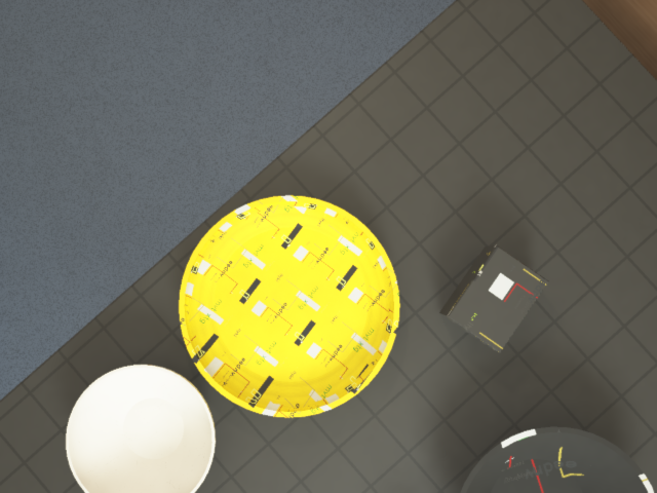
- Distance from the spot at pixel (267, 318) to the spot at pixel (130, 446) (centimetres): 15 cm
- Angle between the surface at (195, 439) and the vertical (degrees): 58°
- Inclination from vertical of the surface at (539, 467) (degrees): 90°
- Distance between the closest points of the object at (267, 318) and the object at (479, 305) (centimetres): 3 cm
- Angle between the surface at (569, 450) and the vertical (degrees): 41°
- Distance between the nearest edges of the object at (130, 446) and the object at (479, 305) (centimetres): 19 cm
